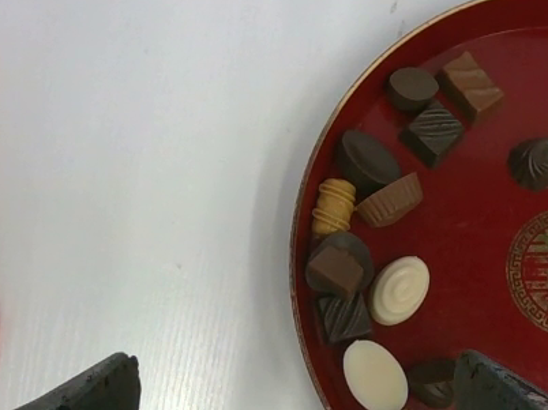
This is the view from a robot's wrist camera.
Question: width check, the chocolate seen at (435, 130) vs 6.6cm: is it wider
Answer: no

